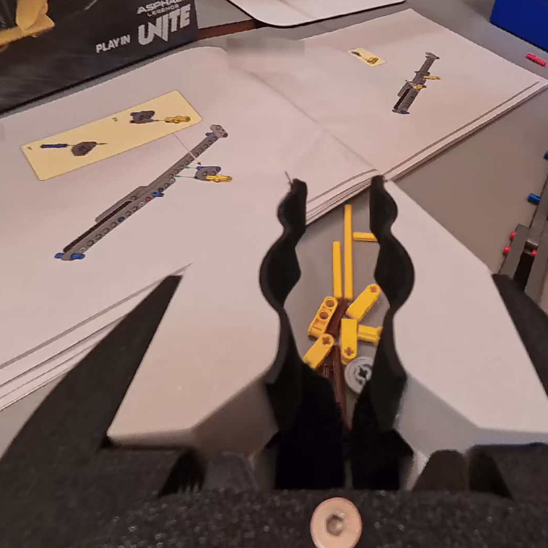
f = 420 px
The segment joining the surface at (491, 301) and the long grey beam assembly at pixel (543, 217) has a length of 0.228 meters.
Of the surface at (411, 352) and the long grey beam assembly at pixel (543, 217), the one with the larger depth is the long grey beam assembly at pixel (543, 217).
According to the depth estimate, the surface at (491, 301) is 0.083 meters from the camera.
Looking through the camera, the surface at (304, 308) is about 0.225 meters away.
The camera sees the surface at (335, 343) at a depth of 0.212 meters.
